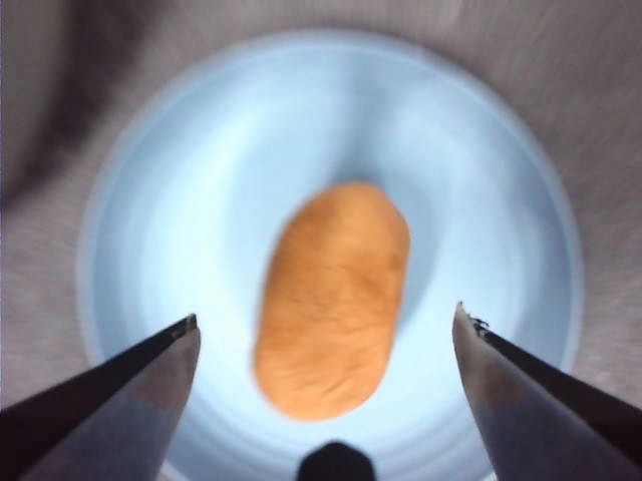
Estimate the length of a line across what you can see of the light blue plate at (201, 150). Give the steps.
True size ≈ 17.7 cm
Edges: (329, 32), (329, 439)
Size in pixels = 439 − 32 = 407 px
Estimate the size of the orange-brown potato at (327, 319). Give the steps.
True size ≈ 8.7 cm
Edges: (307, 421), (355, 182)
Size in pixels = √((355 − 307)² + (421 − 182)²) = 244 px
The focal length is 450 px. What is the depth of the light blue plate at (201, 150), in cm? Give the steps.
Depth = focal length × true size ÷ size in pixels = 450 × 17.7 ÷ 407 = 19.6 cm
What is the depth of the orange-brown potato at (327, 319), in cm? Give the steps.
Depth = focal length × true size ÷ size in pixels = 450 × 8.7 ÷ 244 = 16.0 cm
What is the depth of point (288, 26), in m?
0.20
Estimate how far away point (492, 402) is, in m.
0.11
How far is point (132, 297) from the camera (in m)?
0.20
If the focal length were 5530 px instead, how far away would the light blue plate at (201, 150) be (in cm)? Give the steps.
Depth = focal length × true size ÷ size in pixels = 5530 × 17.7 ÷ 407 = 240.5 cm
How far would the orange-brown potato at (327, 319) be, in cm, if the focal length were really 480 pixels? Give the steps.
Depth = focal length × true size ÷ size in pixels = 480 × 8.7 ÷ 244 = 17.1 cm
